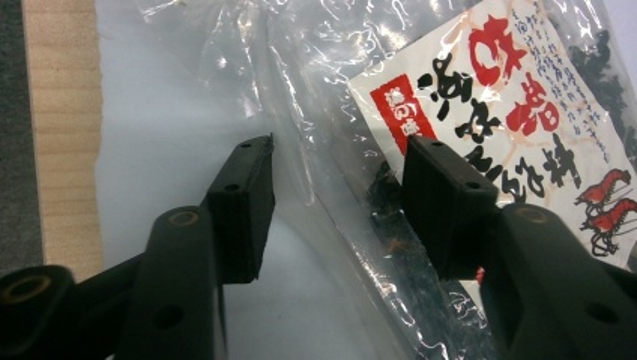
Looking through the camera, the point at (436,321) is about 109 millimetres away.
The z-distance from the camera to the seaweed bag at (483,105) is 112 millimetres.
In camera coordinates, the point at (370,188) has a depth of 106 millimetres.
